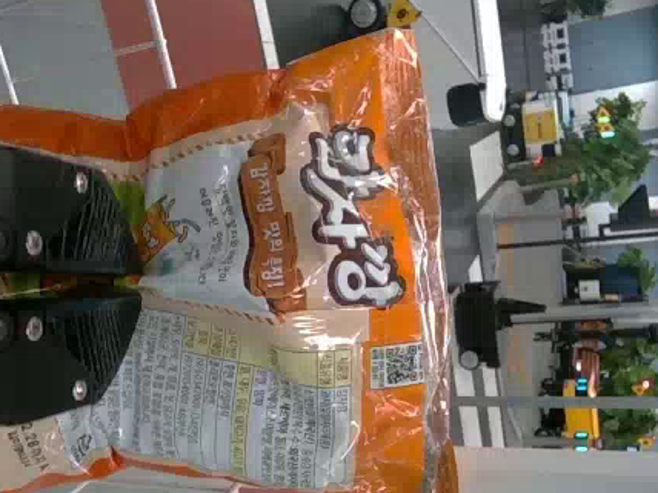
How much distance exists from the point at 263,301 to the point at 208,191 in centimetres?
3.1

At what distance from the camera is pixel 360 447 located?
0.151m

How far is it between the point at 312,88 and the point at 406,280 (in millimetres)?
53

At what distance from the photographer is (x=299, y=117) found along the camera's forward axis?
150 millimetres

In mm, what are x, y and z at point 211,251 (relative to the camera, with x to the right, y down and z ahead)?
(-30, 1, 154)

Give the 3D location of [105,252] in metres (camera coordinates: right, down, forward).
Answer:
(-0.054, 0.002, 0.149)

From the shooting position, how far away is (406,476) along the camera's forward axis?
0.151 meters

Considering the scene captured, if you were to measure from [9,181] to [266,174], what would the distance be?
0.056 metres

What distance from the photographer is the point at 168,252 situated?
0.159 m

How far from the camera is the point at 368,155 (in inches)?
5.94

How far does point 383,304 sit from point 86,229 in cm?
7.3

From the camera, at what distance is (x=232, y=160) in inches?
6.02

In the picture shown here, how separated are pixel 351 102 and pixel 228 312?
0.201ft

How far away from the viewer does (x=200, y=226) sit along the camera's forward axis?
155 millimetres

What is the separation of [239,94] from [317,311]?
0.058 metres

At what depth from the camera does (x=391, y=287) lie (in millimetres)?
151

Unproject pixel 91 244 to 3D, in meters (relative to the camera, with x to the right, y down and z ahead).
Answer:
(-0.056, 0.000, 0.144)

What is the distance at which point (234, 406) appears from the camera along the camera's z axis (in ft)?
0.519
